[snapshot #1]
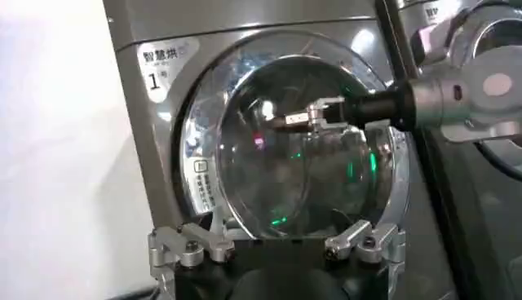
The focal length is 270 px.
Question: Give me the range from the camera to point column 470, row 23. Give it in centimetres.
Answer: 80.1

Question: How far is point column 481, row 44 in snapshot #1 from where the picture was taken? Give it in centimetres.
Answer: 82.0

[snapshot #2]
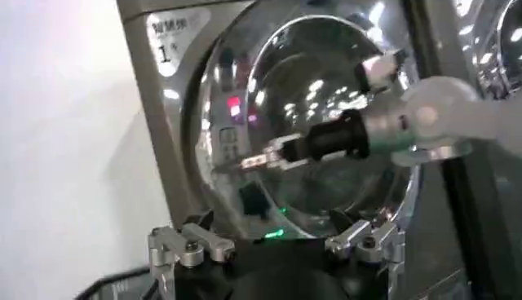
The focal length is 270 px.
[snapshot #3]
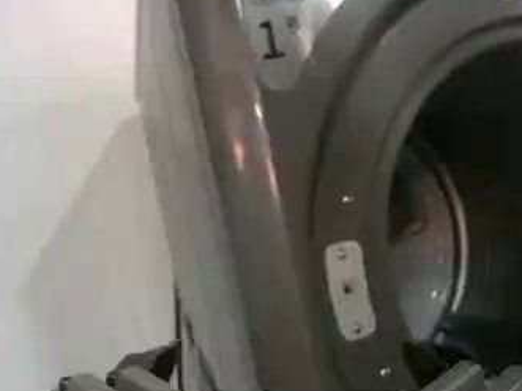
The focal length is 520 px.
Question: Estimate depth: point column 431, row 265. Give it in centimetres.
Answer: 100.7

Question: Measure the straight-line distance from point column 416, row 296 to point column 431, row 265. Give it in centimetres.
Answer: 6.8

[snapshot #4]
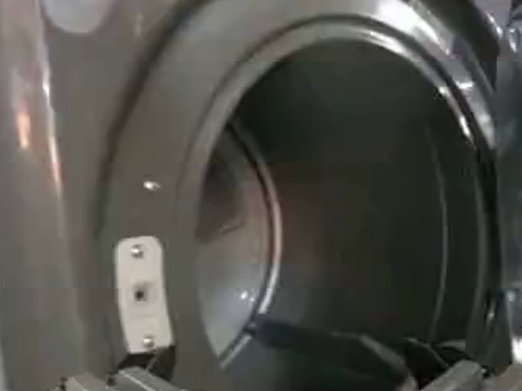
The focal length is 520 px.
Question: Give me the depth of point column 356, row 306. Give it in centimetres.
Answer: 84.6

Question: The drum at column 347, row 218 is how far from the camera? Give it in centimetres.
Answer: 87.7

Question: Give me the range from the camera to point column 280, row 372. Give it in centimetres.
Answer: 90.3

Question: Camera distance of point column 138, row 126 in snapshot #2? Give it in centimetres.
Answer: 94.1

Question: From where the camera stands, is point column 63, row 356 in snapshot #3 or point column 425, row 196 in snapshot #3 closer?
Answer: point column 63, row 356 in snapshot #3

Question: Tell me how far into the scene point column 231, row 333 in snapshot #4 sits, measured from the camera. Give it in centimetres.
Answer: 96.0

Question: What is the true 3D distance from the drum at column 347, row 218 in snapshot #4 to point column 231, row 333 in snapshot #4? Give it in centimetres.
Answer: 31.0

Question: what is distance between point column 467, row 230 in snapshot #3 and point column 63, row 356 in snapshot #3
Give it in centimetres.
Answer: 75.5

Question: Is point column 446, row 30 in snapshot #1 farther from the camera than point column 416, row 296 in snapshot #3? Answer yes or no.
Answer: no

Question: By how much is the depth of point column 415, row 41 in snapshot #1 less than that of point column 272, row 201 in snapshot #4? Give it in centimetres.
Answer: 25.3

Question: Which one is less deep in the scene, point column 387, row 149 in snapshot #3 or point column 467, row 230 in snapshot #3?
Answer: point column 387, row 149 in snapshot #3

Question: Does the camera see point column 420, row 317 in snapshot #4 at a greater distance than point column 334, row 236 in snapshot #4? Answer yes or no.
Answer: no

